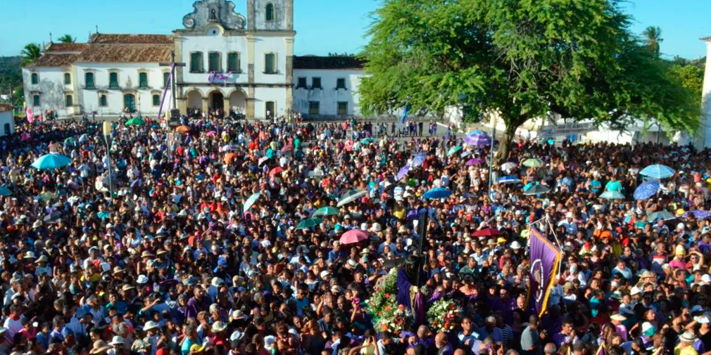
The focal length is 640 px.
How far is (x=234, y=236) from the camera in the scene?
1343 cm

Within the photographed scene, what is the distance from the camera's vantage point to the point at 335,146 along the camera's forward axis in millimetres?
25746

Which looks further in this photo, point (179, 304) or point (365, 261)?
point (365, 261)

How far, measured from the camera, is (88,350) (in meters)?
7.71

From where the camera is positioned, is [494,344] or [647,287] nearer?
[494,344]

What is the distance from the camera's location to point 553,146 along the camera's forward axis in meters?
22.8

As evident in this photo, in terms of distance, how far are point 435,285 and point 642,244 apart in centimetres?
516

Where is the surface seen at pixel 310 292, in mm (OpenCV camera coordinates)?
(-696, 1766, 9766)

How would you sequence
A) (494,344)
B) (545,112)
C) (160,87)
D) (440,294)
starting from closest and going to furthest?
(494,344)
(440,294)
(545,112)
(160,87)

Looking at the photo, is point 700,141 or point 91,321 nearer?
point 91,321

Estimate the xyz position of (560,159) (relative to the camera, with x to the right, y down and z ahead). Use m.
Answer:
(6.47, -0.56, 20.34)

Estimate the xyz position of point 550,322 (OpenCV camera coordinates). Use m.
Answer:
(2.64, 1.96, 8.70)

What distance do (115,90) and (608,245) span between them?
4288 cm

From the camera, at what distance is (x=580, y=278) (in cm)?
1024

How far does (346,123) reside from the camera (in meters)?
32.8

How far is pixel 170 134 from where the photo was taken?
83.5 feet

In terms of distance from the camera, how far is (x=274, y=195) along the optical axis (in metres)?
17.7

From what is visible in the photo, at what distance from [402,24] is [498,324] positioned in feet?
52.1

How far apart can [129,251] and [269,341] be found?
18.3 ft

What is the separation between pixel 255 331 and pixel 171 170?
15517mm

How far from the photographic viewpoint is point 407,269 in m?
9.21

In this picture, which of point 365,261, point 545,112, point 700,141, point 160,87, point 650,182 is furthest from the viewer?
point 160,87

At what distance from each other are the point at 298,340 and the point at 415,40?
1608 cm
